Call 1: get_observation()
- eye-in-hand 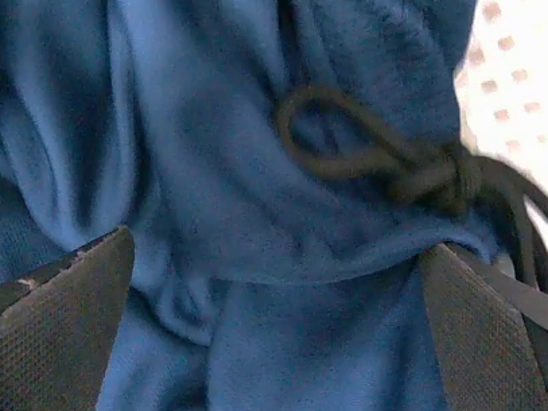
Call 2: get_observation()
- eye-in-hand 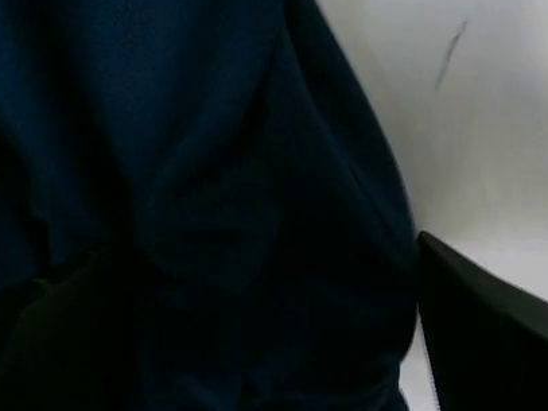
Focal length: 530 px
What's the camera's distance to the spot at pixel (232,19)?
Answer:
0.108 meters
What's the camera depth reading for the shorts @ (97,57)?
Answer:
0.113 meters
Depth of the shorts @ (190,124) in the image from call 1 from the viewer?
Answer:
0.139 meters
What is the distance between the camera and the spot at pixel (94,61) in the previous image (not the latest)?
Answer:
0.148 meters
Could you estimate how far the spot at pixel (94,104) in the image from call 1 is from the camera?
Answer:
0.151 meters
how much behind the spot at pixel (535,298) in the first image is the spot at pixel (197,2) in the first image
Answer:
0.041 meters
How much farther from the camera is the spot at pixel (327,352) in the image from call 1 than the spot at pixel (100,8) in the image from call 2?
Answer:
0.034 meters
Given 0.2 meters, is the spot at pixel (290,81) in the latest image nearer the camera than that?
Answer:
yes
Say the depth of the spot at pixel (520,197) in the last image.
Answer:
0.136 meters
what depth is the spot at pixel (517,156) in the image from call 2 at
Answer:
0.129 meters
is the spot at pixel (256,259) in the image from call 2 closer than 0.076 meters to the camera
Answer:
no
